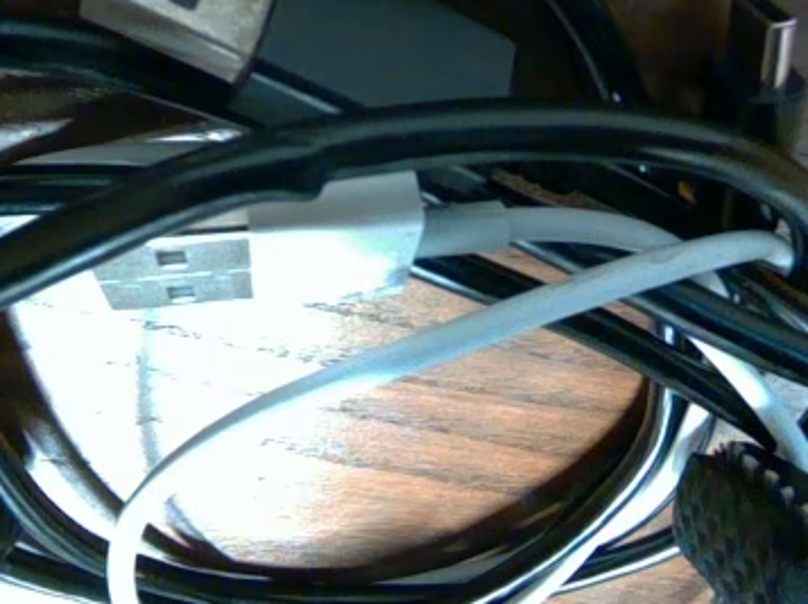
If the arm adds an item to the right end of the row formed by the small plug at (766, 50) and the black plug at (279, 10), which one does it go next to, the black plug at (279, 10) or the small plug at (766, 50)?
The small plug.
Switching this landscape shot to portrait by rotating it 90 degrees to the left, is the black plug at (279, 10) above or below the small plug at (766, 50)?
Below.
